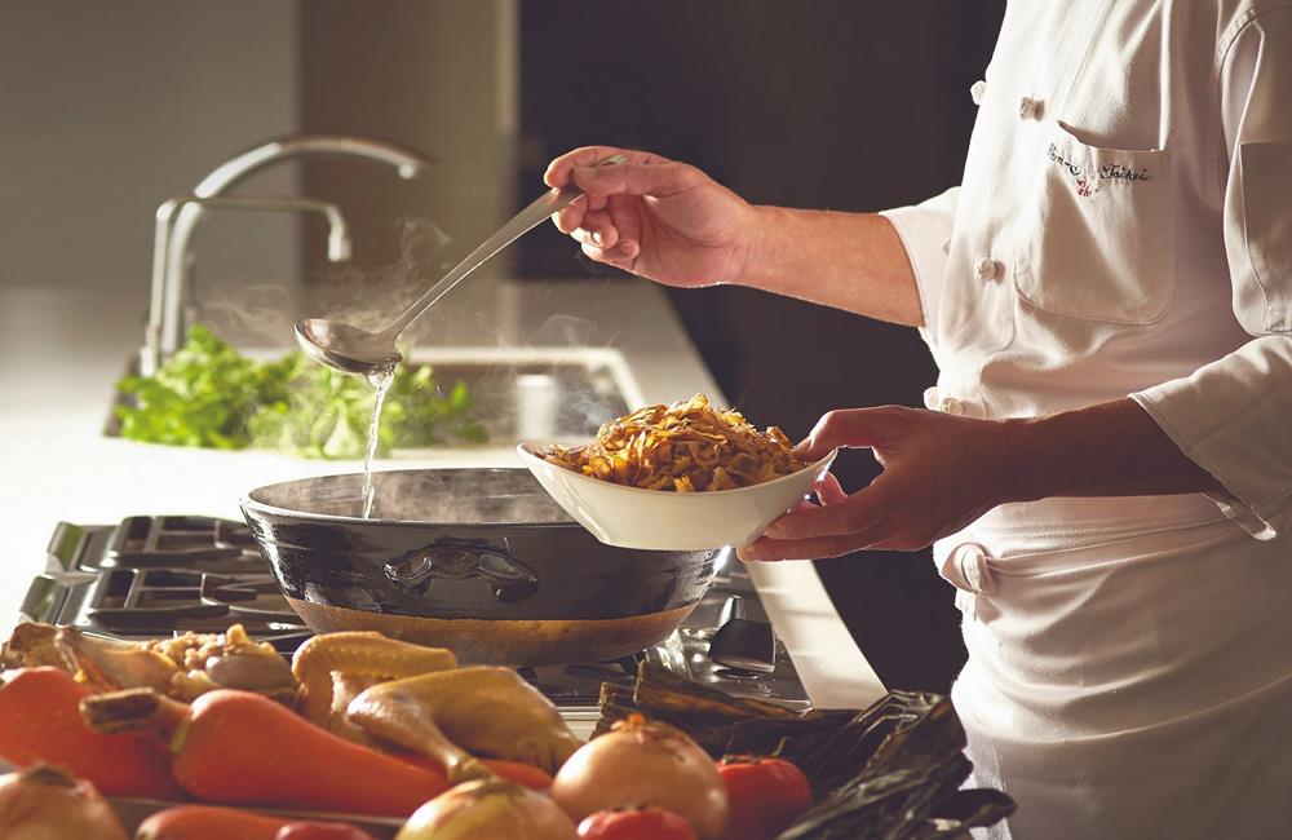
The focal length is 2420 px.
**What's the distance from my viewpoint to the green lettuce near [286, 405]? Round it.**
8 ft.

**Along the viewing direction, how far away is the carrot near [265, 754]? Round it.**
4 ft.

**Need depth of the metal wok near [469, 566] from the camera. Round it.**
5 ft.

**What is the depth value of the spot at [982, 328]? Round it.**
6 ft.

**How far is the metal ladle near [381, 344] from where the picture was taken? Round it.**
6 ft.

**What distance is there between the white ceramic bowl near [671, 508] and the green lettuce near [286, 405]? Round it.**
4 ft.

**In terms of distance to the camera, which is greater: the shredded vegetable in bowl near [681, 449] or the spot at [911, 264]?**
The spot at [911, 264].

